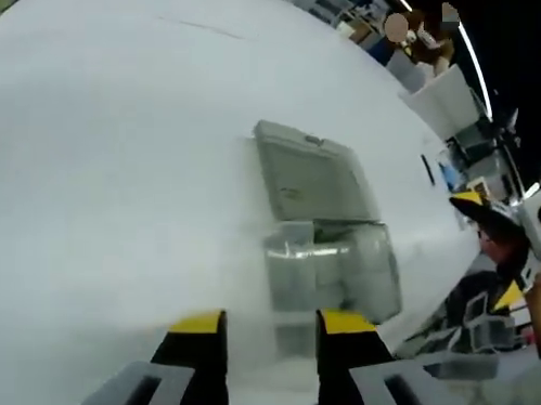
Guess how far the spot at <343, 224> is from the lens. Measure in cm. 23.3 centimeters.
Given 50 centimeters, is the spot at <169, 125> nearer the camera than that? Yes.
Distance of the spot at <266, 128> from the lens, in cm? 24.5 centimeters or so.
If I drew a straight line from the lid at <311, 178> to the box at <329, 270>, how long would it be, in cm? Best guess: 10.9 centimeters.
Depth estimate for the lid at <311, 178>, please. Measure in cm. Roughly 26.6 centimeters from the viewpoint.
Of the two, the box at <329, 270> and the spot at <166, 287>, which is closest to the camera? The spot at <166, 287>, I think.
